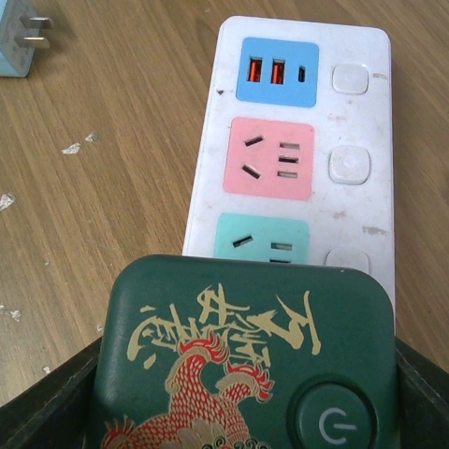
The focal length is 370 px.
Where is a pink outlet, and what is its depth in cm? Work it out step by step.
Location: (270, 153)
Endpoints: (227, 154), (312, 163)
Span in pixels = √((312 − 227)² + (163 − 154)²) = 85 px
Physical span ≈ 3.3 cm
Distance from the camera = focal length × physical span ÷ span in pixels = 370 × 3.3 ÷ 85 = 14.4 cm
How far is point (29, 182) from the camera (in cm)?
17.4
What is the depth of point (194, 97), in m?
0.19
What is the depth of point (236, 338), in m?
0.07
